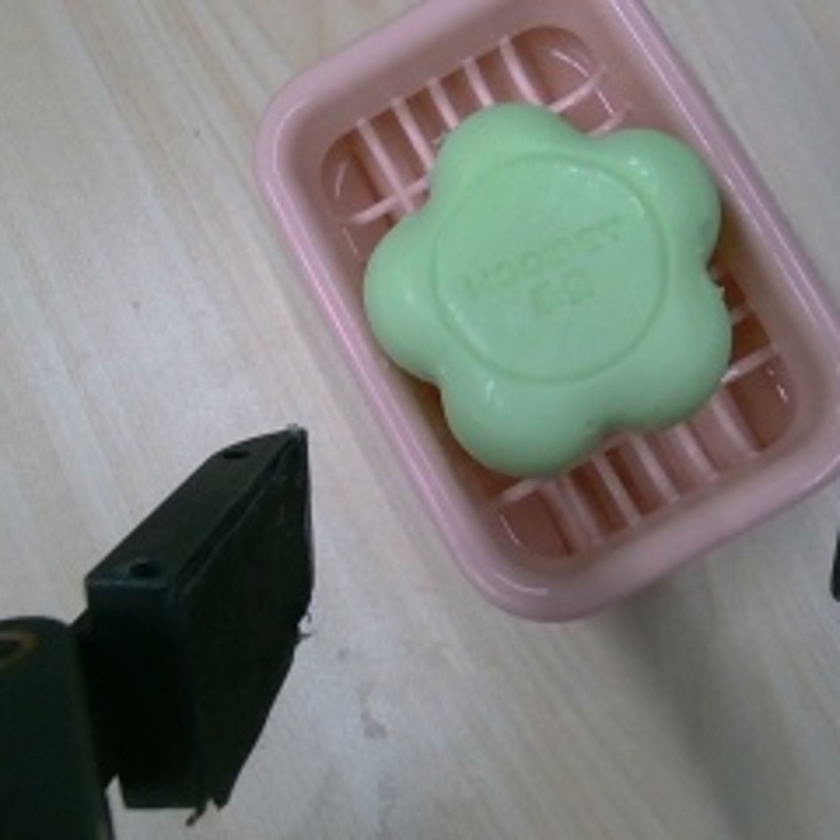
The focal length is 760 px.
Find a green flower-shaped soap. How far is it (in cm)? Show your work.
Location: (544, 299)
Opposite edges: (387, 345), (717, 209)
Size in pixels = sqrt((717 - 387)^2 + (345 - 209)^2) = 357 px
Real size: about 6.1 cm
Depth = focal length * real size / size in pixels = 760 * 6.1 / 357 = 13.0 cm
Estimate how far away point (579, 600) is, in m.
0.139
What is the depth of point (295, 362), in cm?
18.1
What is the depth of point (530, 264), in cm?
12.5
